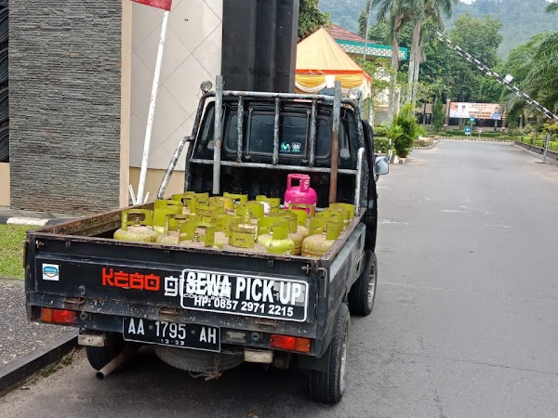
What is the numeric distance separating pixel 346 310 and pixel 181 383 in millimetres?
1336

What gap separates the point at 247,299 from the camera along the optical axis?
3.79 meters

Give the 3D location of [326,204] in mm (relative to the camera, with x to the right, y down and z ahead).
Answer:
(457, -40, 6455)

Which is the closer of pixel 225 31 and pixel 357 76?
pixel 225 31

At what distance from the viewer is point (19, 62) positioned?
34.5 feet

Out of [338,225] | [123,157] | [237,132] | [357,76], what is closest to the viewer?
[338,225]

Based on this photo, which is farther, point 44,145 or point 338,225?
point 44,145

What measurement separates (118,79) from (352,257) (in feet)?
21.3

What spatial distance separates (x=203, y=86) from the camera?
6.33m

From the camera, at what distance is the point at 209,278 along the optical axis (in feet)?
12.6

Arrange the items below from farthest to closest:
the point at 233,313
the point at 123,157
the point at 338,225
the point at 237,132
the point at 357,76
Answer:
1. the point at 357,76
2. the point at 123,157
3. the point at 237,132
4. the point at 338,225
5. the point at 233,313

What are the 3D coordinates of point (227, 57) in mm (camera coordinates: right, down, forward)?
(-941, -2769, 12186)

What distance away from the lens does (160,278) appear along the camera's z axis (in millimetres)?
3891

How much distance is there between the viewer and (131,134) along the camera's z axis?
12.2 meters

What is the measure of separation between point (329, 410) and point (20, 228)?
6.43 m

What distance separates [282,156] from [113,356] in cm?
256

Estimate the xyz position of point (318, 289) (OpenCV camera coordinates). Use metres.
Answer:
(0.22, 0.44, 3.72)

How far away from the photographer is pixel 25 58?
413 inches

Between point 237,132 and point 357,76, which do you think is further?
point 357,76

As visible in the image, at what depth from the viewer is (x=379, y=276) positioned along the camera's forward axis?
8918 mm

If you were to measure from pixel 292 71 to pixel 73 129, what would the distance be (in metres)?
5.06

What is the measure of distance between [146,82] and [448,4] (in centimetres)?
4673

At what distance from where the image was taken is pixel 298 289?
374cm
